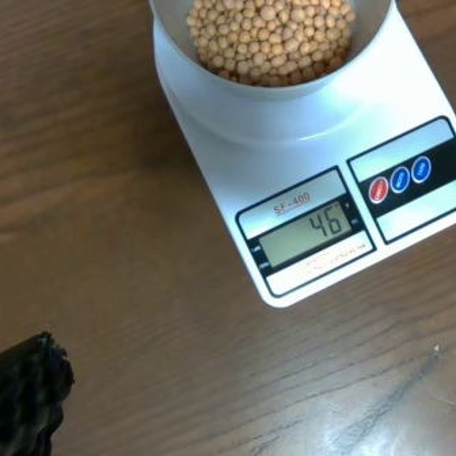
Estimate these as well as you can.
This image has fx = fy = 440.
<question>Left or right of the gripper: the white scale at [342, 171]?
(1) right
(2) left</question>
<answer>(1)</answer>
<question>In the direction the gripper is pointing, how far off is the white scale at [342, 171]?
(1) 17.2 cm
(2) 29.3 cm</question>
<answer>(1)</answer>
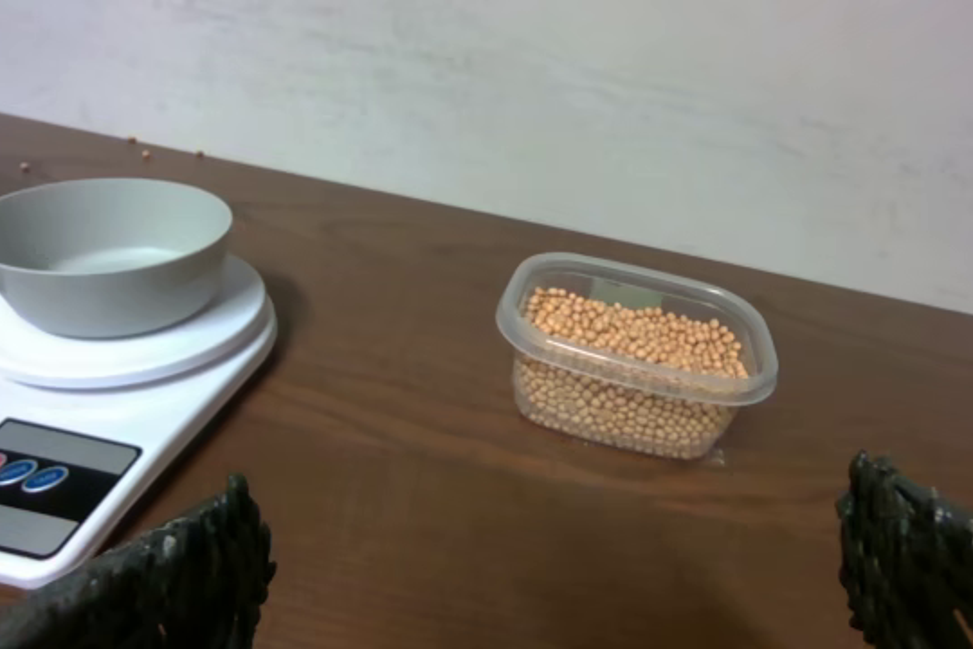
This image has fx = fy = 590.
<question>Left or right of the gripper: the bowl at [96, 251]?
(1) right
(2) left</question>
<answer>(2)</answer>
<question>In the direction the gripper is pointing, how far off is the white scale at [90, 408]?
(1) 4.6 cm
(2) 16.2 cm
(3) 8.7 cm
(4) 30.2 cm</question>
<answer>(2)</answer>
